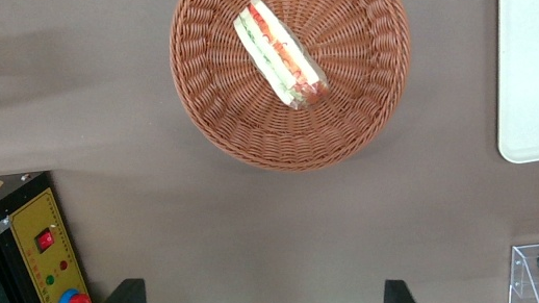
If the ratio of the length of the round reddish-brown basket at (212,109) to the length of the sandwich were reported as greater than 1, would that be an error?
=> no
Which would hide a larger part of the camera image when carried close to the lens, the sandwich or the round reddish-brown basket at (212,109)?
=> the round reddish-brown basket
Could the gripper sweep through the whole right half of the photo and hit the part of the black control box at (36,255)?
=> no
